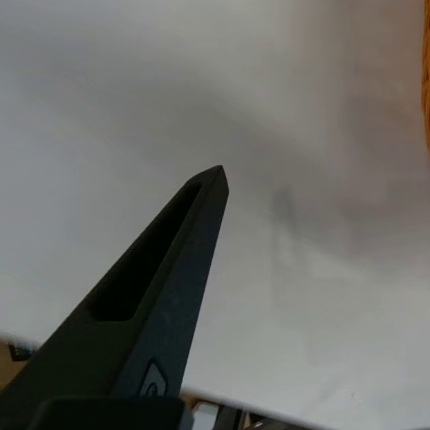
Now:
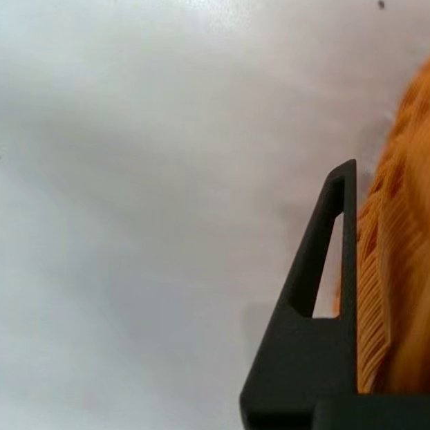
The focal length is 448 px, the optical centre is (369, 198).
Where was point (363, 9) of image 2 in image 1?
out of view
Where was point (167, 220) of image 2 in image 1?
[315, 34]
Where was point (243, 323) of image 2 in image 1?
[359, 145]
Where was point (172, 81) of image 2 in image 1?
out of view
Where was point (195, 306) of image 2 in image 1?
[325, 119]
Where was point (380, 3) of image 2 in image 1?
out of view
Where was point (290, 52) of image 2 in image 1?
out of view
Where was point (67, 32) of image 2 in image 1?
out of view
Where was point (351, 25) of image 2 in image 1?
out of view
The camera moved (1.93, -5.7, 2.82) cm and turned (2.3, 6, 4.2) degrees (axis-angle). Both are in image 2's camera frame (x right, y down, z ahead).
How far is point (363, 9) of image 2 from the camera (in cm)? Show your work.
Match in image 1: out of view, so can't triangulate
Depth ≈ 13.3 cm
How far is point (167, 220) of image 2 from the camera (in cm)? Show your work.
Match in image 1: (315, 34)
Lens distortion: small
Without the rotation = (315, 34) rotated by (-2.3, -6, -4.2) degrees = (256, 57)
Disparity in y = 57 − 220 = -163 px
Pixels from centre = 57 − 198 = -141 px
Depth = (focal length × move down − pixels from centre × move ahead) / disparity = (448 × (-5.7) − (-141) × 2.82) / (-163) = (-2553.6 − (-397.62)) / (-163) = -2155.98 / (-163) = 13.2 cm
